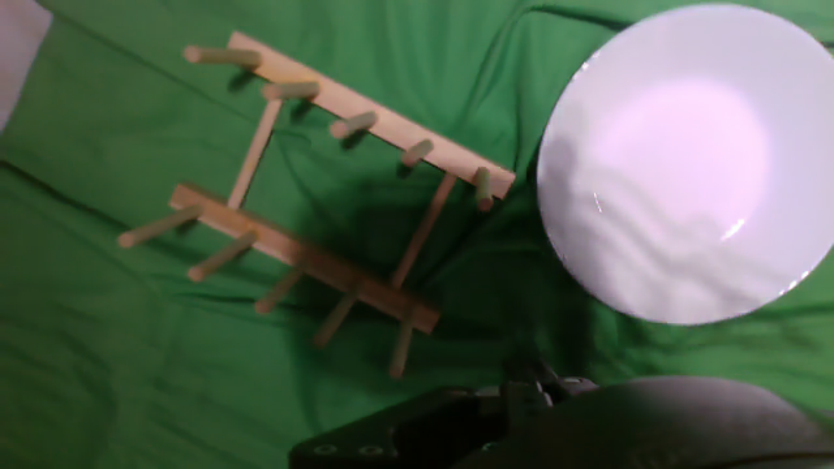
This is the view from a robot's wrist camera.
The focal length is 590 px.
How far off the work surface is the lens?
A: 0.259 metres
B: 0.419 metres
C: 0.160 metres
B
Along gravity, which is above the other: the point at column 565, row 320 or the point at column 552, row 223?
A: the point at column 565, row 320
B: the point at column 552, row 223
B
